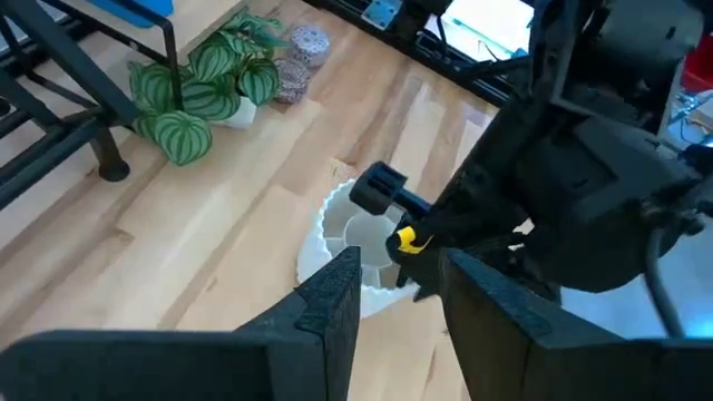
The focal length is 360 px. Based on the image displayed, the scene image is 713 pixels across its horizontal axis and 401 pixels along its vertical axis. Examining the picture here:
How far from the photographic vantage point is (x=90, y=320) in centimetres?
33.2

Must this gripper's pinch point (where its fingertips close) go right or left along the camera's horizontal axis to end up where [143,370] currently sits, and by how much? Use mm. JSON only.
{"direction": "left", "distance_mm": 32}

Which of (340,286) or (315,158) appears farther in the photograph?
(315,158)

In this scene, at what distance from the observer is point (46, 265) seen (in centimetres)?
34.1

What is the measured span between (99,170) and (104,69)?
6.26 inches

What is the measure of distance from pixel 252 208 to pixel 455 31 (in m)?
0.602

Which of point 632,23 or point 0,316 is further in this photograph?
point 0,316

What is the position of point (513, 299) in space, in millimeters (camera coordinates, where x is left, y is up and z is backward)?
(-30, -19, -71)

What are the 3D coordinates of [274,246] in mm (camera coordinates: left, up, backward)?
(100, -50, -425)

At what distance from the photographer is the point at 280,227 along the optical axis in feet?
1.438

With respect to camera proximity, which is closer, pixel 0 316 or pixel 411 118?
pixel 0 316

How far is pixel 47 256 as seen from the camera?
0.345 metres

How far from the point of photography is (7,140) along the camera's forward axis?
37.5 cm

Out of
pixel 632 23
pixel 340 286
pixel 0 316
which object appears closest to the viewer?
pixel 340 286

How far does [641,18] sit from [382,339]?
1.182 ft

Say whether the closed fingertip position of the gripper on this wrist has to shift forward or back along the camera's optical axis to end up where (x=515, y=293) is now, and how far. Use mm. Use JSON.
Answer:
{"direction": "back", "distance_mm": 36}

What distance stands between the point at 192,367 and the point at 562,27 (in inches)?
9.03

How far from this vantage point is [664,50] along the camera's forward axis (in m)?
0.187

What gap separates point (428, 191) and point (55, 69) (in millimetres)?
512

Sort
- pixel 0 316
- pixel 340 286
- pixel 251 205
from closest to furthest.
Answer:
1. pixel 340 286
2. pixel 0 316
3. pixel 251 205

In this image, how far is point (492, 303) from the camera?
0.070m

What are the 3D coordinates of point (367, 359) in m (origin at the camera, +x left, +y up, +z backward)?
(-0.008, -0.171, -0.397)

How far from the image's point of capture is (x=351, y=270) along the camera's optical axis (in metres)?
0.090

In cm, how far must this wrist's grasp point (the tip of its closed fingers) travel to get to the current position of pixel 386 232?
25.7

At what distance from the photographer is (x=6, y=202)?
10.41 inches

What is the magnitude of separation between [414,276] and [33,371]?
0.951 ft

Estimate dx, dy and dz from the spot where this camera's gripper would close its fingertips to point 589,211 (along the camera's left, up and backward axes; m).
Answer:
(-0.095, 0.016, -0.053)
